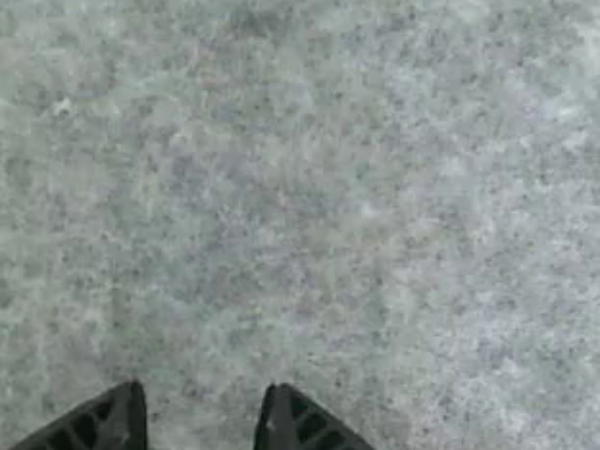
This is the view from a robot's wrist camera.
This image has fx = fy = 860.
How far from the camera would you say the spot at [379, 270] is? Roughly is fine.

approximately 6 inches

How far from the camera would you say the spot at [139, 241] is? Roughly is fine.

approximately 5 inches

How far from the camera would you say the spot at [39, 200] is? Roughly is fine.

approximately 5 inches

How far from the camera would you say the spot at [29, 322] is? Roughly is fine.

approximately 5 inches

How far from the camera would you say the spot at [427, 197] is? Roughly is fine.

approximately 6 inches

How far from the camera would you say the spot at [179, 300] is? Roughly is fine.

approximately 5 inches

distance the spot at [29, 322] and the spot at [179, 300]
Roughly is fine.

approximately 1 inch

How far away does the spot at [249, 195] sit from the point where this was shot? Roughly is fine.

approximately 6 inches

